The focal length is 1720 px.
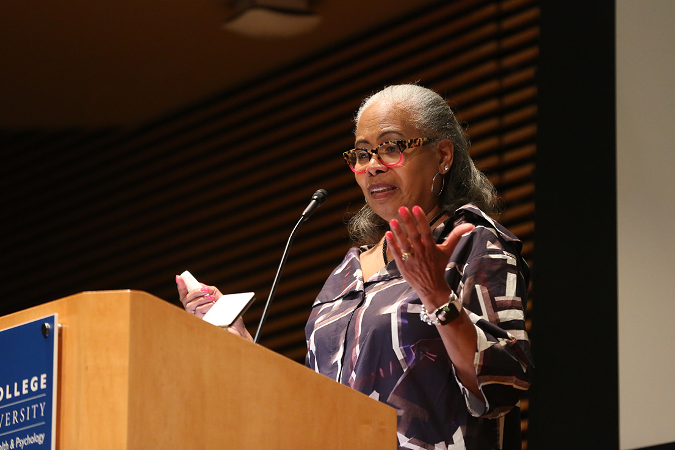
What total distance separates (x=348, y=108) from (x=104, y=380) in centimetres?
823

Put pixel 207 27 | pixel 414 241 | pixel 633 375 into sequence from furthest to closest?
pixel 207 27, pixel 633 375, pixel 414 241

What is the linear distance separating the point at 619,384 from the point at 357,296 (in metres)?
2.79

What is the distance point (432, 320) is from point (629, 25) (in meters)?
4.19

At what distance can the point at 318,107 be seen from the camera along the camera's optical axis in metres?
10.9

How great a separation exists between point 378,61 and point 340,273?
18.2 feet

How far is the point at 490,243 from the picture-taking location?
384 centimetres

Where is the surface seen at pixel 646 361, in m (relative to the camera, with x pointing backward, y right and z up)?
(-6.72, 1.21, -0.53)

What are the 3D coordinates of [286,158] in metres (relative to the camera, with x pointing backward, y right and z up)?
(-11.24, -0.33, 0.44)

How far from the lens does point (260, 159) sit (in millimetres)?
11517

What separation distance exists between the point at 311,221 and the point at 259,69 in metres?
1.26

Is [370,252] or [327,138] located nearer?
[370,252]

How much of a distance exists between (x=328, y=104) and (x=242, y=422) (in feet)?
27.2

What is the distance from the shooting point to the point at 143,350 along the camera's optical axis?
93.9 inches

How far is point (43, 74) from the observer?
1162cm

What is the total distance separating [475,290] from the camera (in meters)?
3.69

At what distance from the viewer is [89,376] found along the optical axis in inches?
93.8

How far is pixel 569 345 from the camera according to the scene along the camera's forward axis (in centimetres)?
725

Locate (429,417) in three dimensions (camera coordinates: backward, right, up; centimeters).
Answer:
(-366, 20, -41)

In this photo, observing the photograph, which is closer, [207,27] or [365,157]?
[365,157]

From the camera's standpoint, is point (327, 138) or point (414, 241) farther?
point (327, 138)

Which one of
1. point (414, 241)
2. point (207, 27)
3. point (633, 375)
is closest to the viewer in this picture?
point (414, 241)

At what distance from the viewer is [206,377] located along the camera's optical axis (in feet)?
8.27
